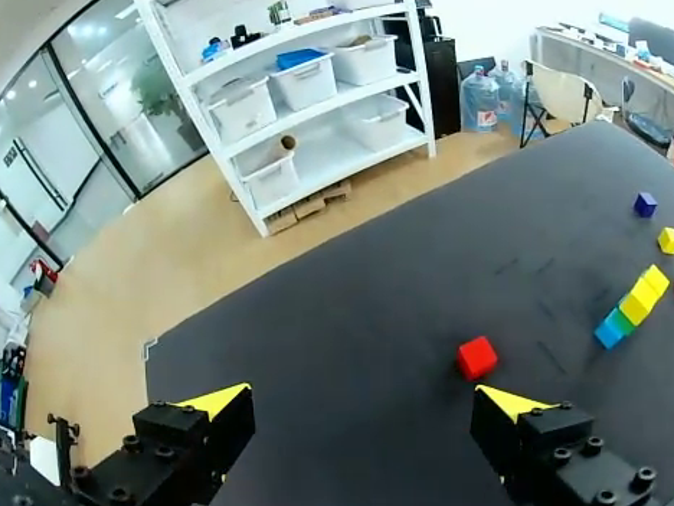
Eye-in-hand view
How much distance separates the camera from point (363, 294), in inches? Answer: 14.8 in
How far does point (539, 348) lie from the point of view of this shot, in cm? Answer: 26.4 cm
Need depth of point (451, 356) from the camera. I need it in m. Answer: 0.292 m
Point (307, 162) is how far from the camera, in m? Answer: 1.695 m
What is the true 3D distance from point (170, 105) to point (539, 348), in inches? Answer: 121.3 in
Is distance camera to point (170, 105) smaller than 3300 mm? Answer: yes
